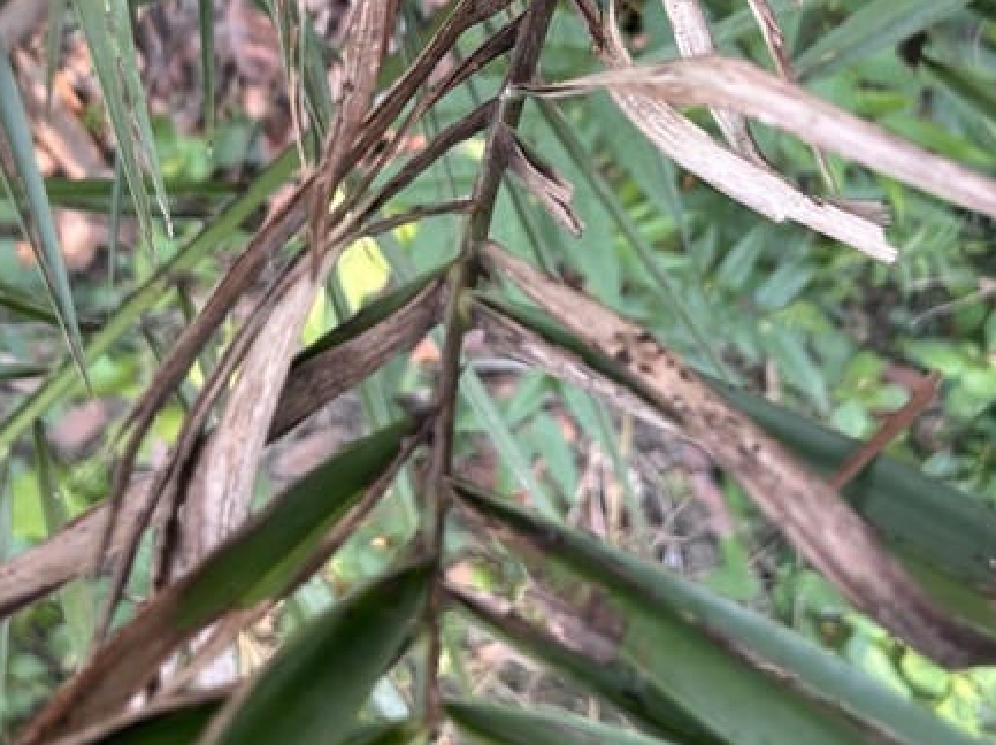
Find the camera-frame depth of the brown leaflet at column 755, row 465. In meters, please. 0.45 m.
